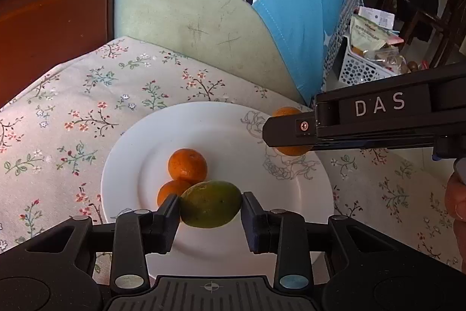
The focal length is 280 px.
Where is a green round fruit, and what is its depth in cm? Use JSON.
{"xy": [211, 203], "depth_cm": 14.1}
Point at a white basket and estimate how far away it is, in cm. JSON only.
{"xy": [357, 71], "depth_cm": 107.5}
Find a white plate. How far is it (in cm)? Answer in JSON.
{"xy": [225, 132], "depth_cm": 29.2}
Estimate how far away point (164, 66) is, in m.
0.369
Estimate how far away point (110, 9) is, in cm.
39.2
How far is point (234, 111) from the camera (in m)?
0.307
